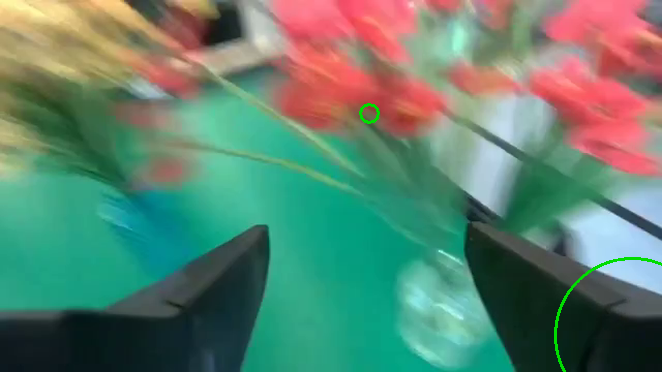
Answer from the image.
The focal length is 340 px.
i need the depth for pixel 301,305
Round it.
37 centimetres
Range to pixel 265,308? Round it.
37 centimetres
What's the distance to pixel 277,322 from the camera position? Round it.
35 centimetres
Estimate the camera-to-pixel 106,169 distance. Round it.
29 centimetres
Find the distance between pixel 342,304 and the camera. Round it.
37 centimetres
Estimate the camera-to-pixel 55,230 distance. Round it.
47 centimetres
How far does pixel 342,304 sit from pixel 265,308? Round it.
9 centimetres
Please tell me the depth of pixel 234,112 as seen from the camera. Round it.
67 centimetres
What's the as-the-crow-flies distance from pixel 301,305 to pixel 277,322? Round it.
3 centimetres
